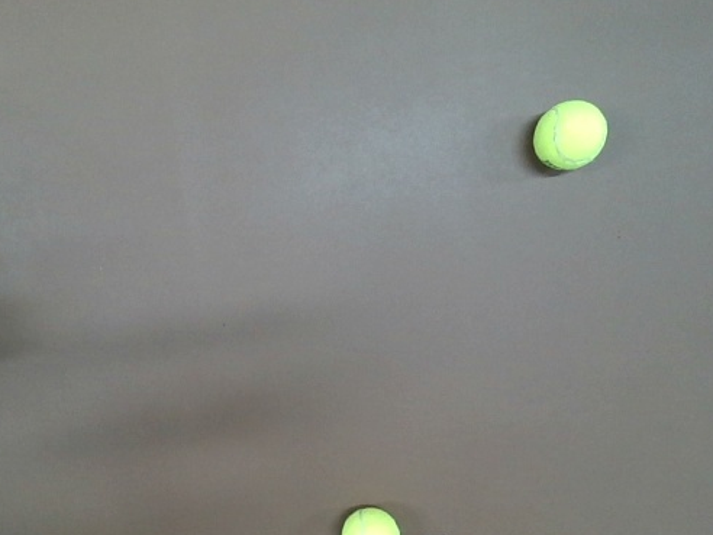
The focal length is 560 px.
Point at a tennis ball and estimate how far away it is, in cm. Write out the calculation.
Position in the image: (570, 137)
Edge pixels: (547, 112), (593, 158)
Size in pixels = sqrt((593 - 547)^2 + (158 - 112)^2) = 65 px
Actual size ≈ 6.4 cm
Depth = focal length * actual size / size in pixels = 560 * 6.4 / 65 = 55.1 cm
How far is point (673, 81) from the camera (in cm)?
57.0
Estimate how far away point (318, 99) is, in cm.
58.5
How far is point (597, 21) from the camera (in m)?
0.56
